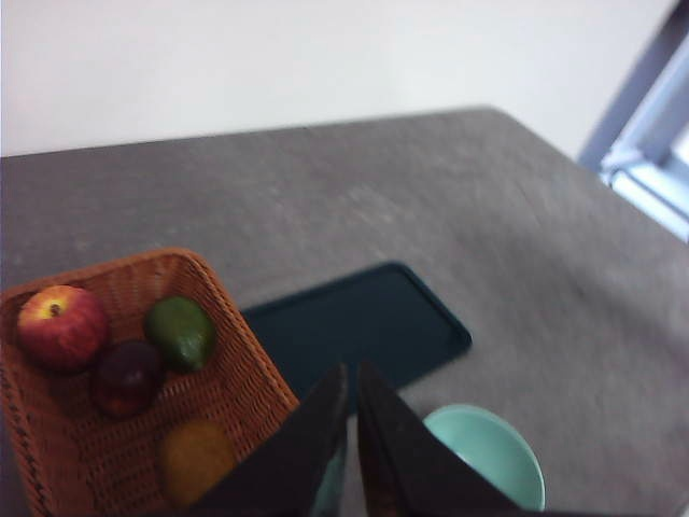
The length of the green fruit @ (x=181, y=333) is what, in inches?
3 inches.
Set the gripper width for the red apple @ (x=64, y=324): how wide is it?
A: 6 inches
B: 1 inch
C: 3 inches
C
Estimate how far the bowl @ (x=490, y=458) lies from the red apple @ (x=64, y=324) in the physical scene.
A: 30 inches
B: 8 inches
C: 16 inches
D: 56 inches
C
